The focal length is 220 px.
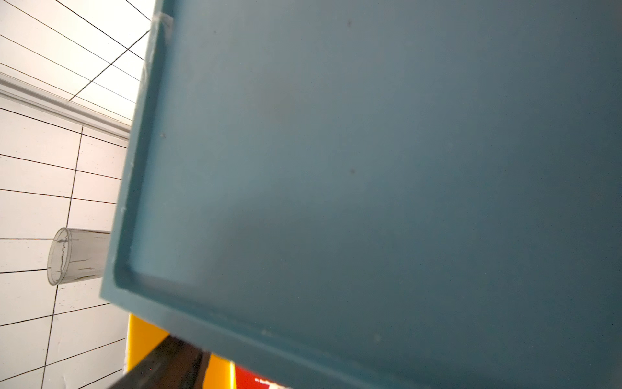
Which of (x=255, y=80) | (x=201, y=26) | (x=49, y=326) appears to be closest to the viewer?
(x=255, y=80)

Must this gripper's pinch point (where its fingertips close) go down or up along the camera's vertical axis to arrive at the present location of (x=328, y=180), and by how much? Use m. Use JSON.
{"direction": "up", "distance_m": 0.054}

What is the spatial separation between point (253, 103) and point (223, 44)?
0.03 metres

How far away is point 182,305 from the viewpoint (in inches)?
2.75

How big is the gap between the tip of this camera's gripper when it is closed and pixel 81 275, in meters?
0.45

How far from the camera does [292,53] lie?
67mm

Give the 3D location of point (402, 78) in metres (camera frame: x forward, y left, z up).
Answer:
(0.048, -0.022, 0.024)

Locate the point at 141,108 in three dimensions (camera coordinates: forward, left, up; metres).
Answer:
(0.099, 0.074, 0.037)

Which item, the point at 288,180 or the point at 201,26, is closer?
the point at 288,180

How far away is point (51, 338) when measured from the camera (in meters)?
0.42

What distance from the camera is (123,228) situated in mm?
91

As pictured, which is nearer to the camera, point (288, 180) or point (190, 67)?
point (288, 180)

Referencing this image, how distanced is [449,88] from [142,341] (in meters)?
0.15

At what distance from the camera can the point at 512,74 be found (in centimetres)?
4.0

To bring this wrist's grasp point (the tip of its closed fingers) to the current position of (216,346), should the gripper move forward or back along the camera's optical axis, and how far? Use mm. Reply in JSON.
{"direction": "back", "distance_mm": 39}

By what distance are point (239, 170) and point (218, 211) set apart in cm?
1.5

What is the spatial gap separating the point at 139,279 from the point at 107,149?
0.65 metres

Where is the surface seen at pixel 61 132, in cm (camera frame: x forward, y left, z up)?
(48.2, 53.7, 12.9)

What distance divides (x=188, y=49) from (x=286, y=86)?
62mm

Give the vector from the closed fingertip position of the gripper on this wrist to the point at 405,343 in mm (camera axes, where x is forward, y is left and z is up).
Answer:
(-54, -19, 24)

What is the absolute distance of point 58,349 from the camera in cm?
43.1

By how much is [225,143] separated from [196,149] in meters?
0.01

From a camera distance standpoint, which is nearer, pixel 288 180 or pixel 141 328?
pixel 288 180

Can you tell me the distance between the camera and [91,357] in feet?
1.54

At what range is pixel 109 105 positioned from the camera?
19.51 inches

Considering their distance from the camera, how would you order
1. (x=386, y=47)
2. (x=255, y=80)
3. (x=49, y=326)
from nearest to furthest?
(x=386, y=47)
(x=255, y=80)
(x=49, y=326)

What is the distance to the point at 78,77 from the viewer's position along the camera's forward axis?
0.42 metres
